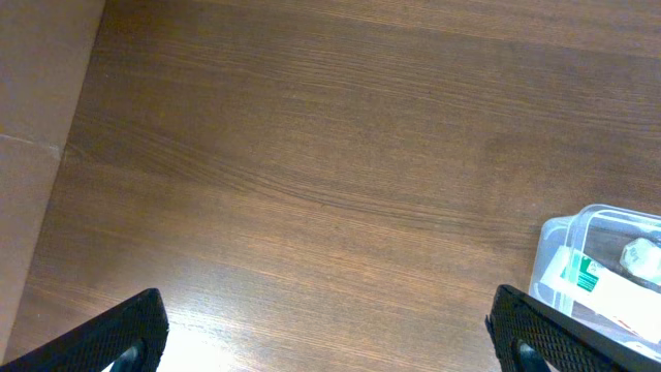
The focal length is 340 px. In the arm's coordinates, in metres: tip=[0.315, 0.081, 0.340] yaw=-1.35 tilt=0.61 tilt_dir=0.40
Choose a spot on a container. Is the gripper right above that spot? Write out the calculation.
Container: pixel (572, 241)
Going straight down, the gripper lands at: (364, 250)
Gap right in the image ≈ 0.214 m
Gap up in the image ≈ 0.014 m
Image right, in the arm's axes = (cos(yaw), sin(yaw)) = (cos(-1.35), sin(-1.35)) = (0.219, -0.976)
Image up, in the arm's axes = (-sin(yaw), cos(yaw)) = (0.976, 0.219)
Move = gap right * image right + gap up * image up = 0.214 * (0.219, -0.976) + 0.014 * (0.976, 0.219) = (0.061, -0.206) m
Target = tip + move = (0.315, 0.081) + (0.061, -0.206) = (0.376, -0.125) m
Length of the move = sqrt(0.061^2 + (-0.206)^2) = 0.215 m
Lined up (within 0.02 m)? 0.215 >= 0.02, so no
